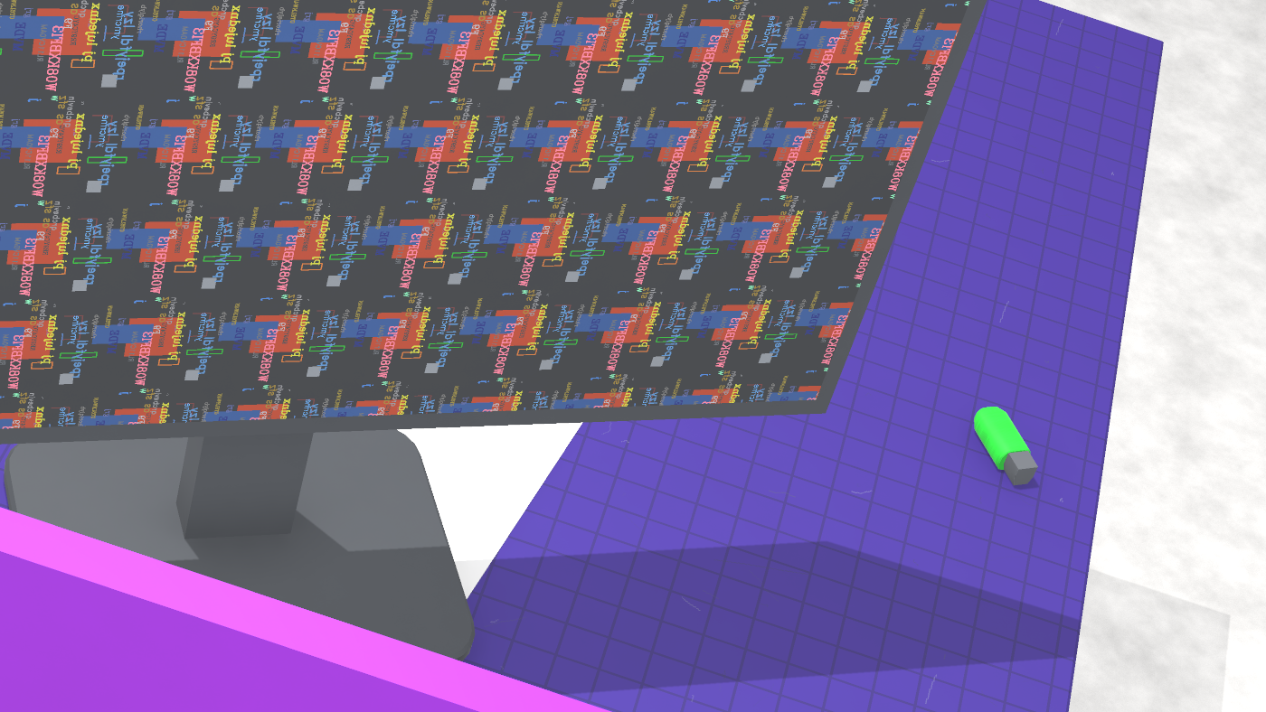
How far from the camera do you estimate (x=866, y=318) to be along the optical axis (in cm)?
172.7

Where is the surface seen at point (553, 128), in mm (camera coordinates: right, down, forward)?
(-36, -104, 1314)

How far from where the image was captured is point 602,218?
136.3 cm

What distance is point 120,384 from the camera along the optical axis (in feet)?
4.433

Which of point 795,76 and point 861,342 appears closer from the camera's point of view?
point 795,76

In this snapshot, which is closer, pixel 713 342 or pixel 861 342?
pixel 713 342

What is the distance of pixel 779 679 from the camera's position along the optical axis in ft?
4.906

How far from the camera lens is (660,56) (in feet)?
4.267

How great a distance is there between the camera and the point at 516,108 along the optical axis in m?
1.299

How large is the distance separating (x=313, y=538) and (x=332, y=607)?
4.7 centimetres

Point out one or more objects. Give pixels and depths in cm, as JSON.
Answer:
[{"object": "plug", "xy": [1005, 445], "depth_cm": 164.8}]

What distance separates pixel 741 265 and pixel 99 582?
0.473 metres

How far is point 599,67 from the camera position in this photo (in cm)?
129.5

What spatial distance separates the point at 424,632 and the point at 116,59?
369 millimetres

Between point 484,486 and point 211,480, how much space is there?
175 mm

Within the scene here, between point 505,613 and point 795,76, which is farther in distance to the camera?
point 505,613

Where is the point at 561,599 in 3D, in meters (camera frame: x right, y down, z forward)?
(-0.037, 0.127, 1.500)

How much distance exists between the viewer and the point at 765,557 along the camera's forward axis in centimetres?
155.9
